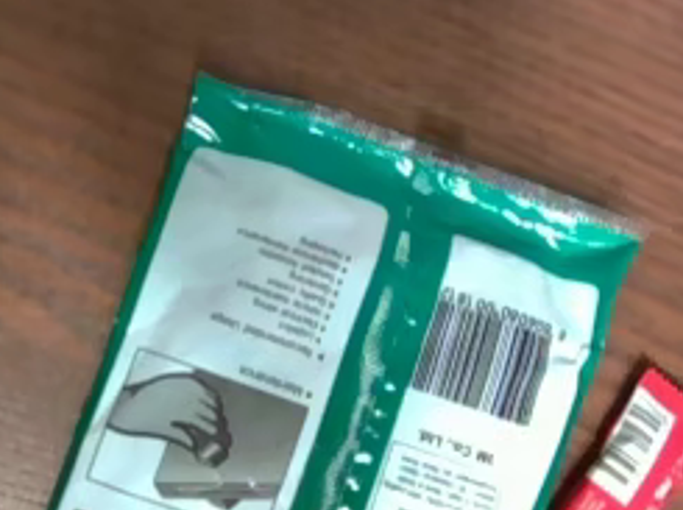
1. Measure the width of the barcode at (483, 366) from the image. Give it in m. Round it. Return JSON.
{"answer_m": 0.04}
